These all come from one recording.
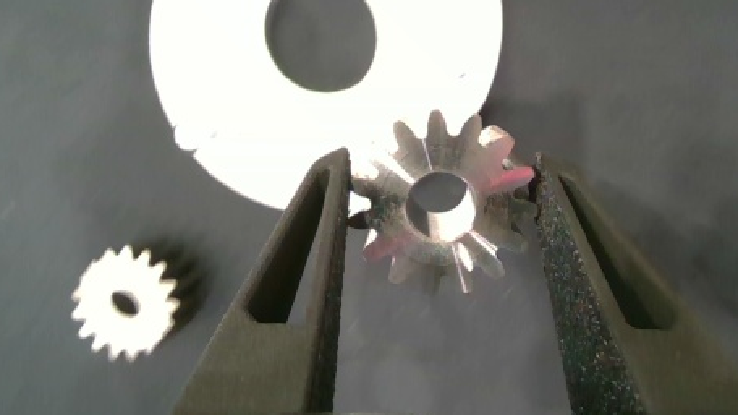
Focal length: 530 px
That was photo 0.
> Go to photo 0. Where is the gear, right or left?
left
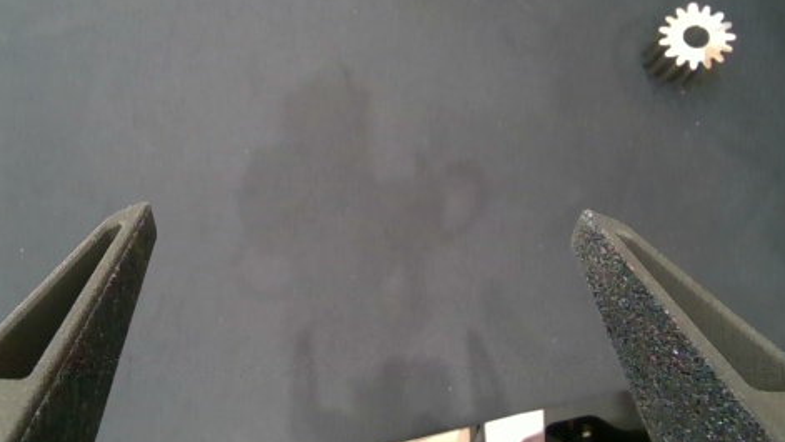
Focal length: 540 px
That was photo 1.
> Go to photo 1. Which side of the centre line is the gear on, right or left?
right
